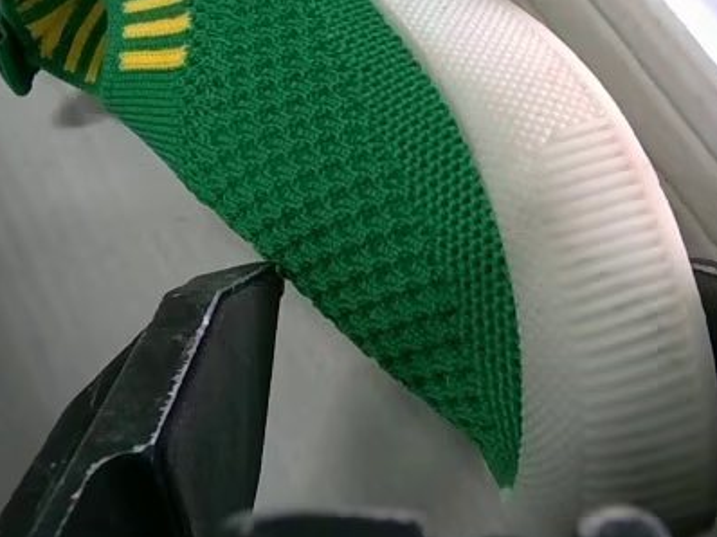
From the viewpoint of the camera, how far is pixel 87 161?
158 millimetres

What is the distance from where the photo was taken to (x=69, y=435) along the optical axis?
0.215 feet

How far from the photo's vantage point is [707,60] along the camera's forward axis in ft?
0.28

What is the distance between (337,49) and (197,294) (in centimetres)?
4.2

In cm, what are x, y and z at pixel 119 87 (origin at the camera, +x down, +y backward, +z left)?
(-2.8, -11.3, 3.7)

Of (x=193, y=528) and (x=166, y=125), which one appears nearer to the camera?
(x=193, y=528)

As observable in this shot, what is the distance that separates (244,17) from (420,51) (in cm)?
2.9

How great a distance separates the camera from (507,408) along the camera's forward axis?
83mm

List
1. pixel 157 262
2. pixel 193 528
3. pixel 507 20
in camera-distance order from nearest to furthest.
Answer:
pixel 193 528
pixel 507 20
pixel 157 262

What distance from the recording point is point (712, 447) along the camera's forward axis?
0.07 m

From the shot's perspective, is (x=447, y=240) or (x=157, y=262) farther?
(x=157, y=262)

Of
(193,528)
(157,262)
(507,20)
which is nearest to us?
(193,528)

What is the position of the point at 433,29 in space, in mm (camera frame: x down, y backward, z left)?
(-33, -97, -10)

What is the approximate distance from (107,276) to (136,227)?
0.01 m

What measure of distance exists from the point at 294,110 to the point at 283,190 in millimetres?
11

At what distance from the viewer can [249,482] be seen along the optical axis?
0.09m

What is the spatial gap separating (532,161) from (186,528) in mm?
52

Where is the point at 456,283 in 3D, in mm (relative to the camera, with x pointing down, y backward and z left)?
(2, -85, -12)

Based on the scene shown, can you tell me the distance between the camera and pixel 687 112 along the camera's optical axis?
9.0 centimetres

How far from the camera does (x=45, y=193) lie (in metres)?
0.15

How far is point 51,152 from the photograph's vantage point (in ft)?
0.52

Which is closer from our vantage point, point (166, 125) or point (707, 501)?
point (707, 501)

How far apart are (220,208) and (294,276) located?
0.02 metres
